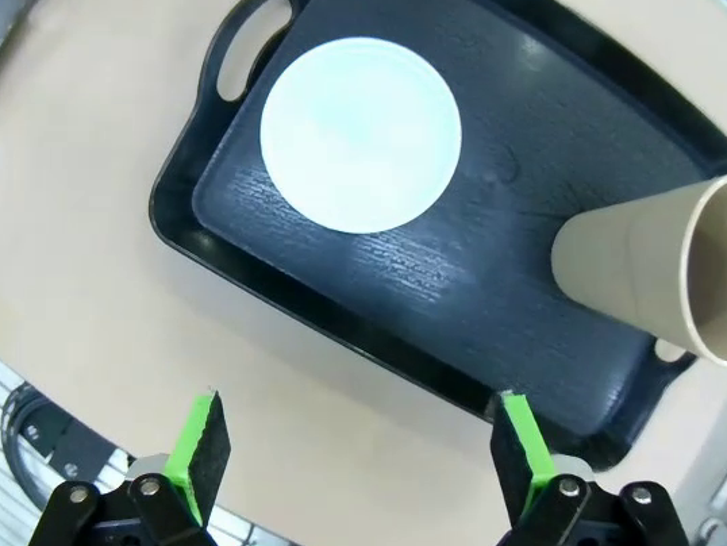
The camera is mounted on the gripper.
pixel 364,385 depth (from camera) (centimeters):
34
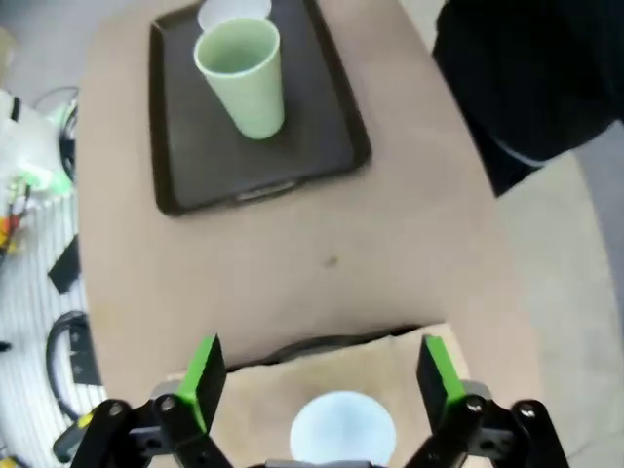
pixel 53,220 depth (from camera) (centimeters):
61
